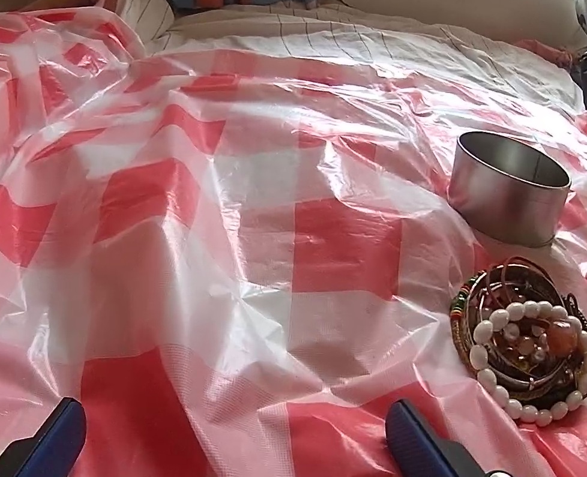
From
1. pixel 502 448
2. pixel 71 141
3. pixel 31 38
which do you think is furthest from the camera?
pixel 31 38

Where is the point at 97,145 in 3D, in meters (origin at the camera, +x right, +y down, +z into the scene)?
(-0.136, -0.072, 0.233)

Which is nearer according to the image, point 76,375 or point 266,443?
point 266,443

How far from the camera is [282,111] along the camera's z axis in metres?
0.297

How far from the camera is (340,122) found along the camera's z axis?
29.4 cm

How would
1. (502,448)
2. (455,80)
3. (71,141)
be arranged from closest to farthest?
(502,448) → (71,141) → (455,80)

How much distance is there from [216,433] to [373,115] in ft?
0.938

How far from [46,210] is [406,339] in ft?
0.705

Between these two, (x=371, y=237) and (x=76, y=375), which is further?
(x=371, y=237)

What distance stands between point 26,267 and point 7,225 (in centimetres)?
3.7

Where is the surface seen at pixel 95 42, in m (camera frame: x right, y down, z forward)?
(-0.261, -0.294, 0.421)

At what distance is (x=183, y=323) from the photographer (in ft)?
0.389

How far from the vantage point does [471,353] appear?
0.460 ft

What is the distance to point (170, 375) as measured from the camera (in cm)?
10.7

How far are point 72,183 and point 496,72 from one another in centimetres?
87.7

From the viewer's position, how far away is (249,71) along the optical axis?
449 mm

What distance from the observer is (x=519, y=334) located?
13.8 cm

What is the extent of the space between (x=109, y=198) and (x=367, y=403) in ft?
0.500

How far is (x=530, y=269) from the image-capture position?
0.169 m

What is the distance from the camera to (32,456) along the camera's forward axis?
0.061m

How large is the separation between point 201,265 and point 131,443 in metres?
0.071

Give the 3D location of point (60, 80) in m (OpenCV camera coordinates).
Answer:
(-0.251, -0.195, 0.335)
